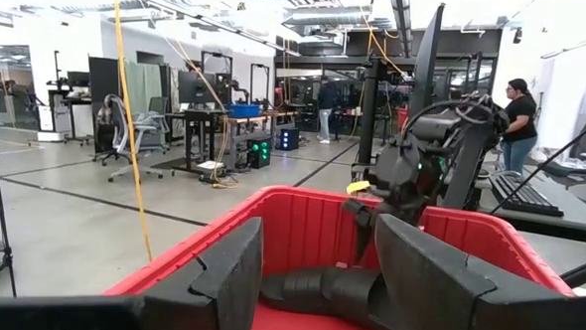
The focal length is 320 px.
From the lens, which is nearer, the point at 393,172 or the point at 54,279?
the point at 393,172

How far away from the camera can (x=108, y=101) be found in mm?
4067

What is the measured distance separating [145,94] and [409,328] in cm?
601.9

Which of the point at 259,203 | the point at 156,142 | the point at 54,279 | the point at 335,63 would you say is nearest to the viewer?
the point at 259,203

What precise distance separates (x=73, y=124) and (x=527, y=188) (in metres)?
6.700

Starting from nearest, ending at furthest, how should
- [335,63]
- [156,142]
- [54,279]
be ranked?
1. [54,279]
2. [156,142]
3. [335,63]

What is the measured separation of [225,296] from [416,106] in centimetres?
118.9

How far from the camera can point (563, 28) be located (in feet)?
15.582

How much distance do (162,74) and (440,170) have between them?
5924 millimetres

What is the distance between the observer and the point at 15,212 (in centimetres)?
298.3

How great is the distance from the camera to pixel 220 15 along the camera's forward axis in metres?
5.419

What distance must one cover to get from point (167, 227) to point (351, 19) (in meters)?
4.312

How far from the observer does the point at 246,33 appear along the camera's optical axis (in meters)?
5.544

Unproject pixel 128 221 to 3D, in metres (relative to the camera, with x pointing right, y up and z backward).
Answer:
(-1.544, -0.526, -2.969)

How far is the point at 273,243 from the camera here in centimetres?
62.2

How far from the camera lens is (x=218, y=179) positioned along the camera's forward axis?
442.3 centimetres

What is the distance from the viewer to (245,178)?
459.1cm

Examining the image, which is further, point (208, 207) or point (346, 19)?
point (346, 19)

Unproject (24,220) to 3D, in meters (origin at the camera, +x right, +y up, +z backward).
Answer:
(-2.440, -0.500, -2.836)

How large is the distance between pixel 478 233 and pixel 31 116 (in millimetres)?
7178

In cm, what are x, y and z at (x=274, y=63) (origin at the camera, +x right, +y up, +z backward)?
(-34.9, 191.0, -604.7)

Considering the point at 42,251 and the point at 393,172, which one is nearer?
the point at 393,172

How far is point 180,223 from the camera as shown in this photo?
119.09 inches
